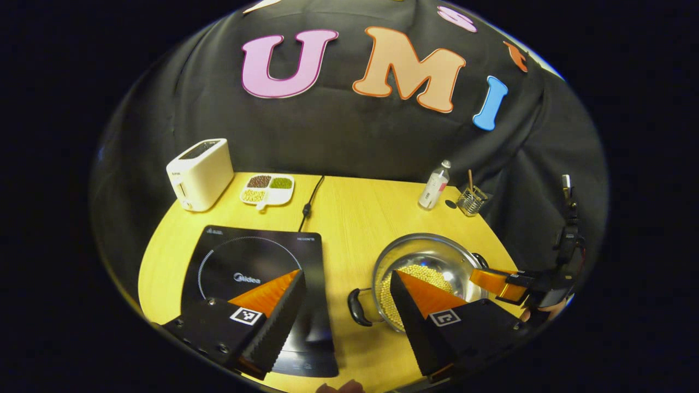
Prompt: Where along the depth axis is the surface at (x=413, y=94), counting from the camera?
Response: 41.0 cm

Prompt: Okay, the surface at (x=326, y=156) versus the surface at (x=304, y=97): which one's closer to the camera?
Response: The surface at (x=304, y=97)

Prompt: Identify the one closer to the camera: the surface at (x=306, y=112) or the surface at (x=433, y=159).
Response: The surface at (x=306, y=112)

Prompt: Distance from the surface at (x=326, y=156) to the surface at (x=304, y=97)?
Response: 23.3 cm

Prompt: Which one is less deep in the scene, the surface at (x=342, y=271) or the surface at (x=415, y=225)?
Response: The surface at (x=342, y=271)

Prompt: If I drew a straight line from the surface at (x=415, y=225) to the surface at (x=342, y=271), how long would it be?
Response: 26.9 cm

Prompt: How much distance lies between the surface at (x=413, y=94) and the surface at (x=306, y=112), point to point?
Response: 32.4 cm

